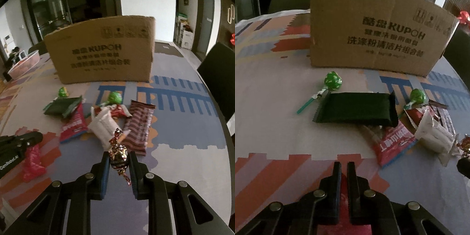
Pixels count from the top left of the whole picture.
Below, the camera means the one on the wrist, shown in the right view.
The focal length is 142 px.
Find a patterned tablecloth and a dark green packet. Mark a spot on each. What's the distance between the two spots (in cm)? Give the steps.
Patterned tablecloth: pixel (241, 111), depth: about 16.1 cm
Dark green packet: pixel (357, 110), depth: about 15.2 cm
Gap across the image: about 15.8 cm
Depth gap = 16.1 - 15.2 = 0.9 cm
Total distance = sqrt(gap across the image^2 + depth gap^2) = sqrt(15.8^2 + 0.9^2) = 15.8 cm
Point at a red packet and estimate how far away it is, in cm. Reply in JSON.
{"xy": [394, 145], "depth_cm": 14.8}
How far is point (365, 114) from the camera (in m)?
0.15
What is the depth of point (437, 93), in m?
0.23
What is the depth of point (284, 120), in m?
0.16
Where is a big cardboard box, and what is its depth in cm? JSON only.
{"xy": [375, 33], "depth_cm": 16.2}
